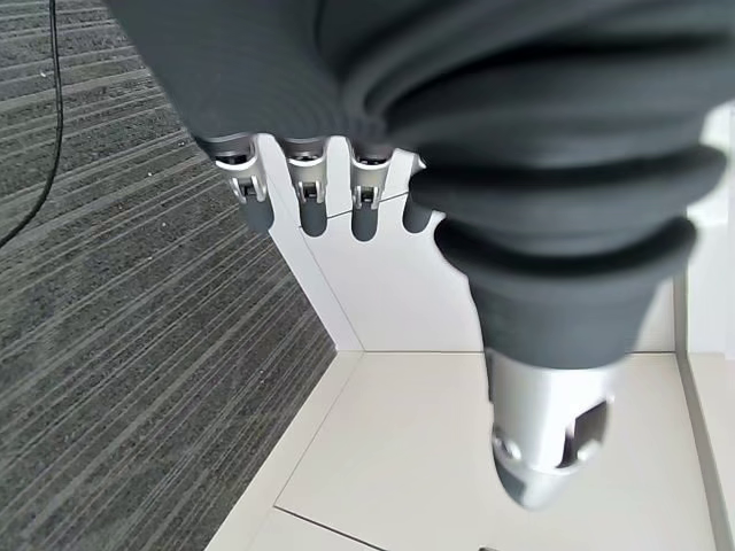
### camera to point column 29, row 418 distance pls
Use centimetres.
46.9 centimetres

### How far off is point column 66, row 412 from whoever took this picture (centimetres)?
50.0 centimetres

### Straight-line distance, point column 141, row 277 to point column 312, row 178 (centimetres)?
55.9 centimetres

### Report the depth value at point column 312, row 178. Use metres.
0.170 metres

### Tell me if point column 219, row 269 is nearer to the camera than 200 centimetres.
yes

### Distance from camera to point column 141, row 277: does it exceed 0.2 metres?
yes

